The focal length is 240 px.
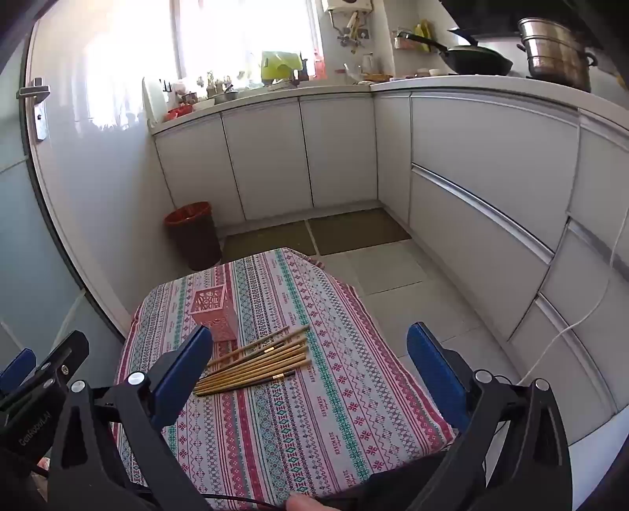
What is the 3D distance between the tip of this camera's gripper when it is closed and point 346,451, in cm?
30.6

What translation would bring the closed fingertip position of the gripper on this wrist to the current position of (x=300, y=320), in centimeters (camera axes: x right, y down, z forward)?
(-2.2, 9.9, 39.4)

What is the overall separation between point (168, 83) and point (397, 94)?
1.441m

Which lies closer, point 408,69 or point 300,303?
point 300,303

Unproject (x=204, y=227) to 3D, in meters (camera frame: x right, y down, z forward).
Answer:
(-0.521, -0.159, 1.109)

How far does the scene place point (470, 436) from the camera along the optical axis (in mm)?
42

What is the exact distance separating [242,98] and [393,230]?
3.483 feet

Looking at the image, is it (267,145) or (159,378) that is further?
(267,145)

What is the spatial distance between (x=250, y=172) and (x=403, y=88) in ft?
2.895

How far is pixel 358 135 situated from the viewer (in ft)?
3.920

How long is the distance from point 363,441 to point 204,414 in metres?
0.285

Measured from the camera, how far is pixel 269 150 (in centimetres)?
117.8

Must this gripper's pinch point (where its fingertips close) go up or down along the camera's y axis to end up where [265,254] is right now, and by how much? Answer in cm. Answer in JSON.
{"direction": "up", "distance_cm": 5.2}

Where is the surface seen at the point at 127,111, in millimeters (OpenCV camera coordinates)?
(-844, -684, 718)

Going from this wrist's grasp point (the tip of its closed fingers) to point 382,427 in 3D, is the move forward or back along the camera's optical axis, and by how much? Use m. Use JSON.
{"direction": "forward", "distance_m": 0.177}

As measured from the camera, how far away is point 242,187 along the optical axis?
1.272 meters

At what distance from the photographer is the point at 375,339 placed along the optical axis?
466 millimetres

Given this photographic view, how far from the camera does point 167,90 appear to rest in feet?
3.608

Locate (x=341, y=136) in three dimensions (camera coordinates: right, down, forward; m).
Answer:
(0.170, -0.668, 1.190)

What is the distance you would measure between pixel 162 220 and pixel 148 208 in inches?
5.57

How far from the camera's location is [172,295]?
2.110ft

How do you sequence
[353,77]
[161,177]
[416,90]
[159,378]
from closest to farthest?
[159,378]
[416,90]
[161,177]
[353,77]

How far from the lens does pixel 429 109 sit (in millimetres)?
678

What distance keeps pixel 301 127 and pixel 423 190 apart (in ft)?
2.270

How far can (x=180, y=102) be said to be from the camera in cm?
131.4

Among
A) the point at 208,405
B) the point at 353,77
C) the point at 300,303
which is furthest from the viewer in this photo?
the point at 353,77

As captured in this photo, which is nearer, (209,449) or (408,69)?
(209,449)
